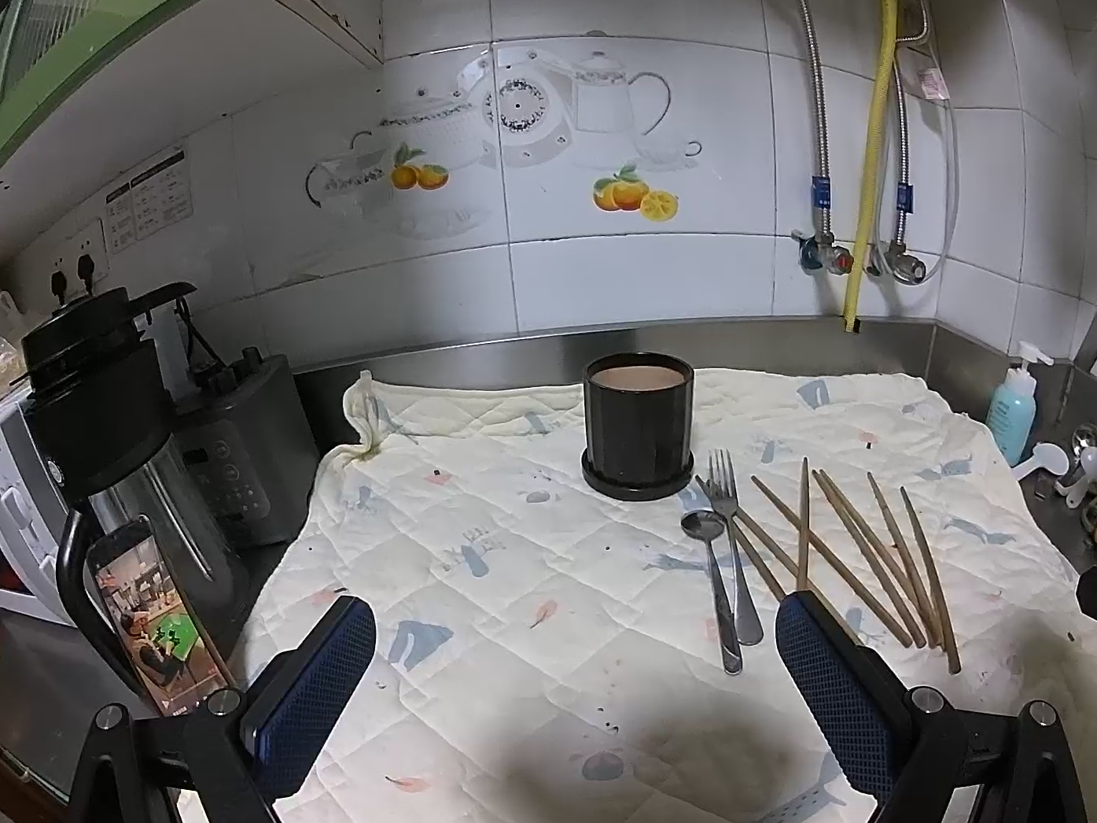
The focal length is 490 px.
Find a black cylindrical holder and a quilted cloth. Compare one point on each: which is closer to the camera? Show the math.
Black cylindrical holder: pixel (640, 396), depth ≈ 40.7 cm
Quilted cloth: pixel (543, 748), depth ≈ 25.0 cm
Comparison: 25.0 < 40.7
Closer: quilted cloth
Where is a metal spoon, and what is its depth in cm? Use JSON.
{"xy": [701, 525], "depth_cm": 41.8}
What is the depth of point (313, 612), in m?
0.343
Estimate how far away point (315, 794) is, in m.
0.211
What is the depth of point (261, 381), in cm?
39.7
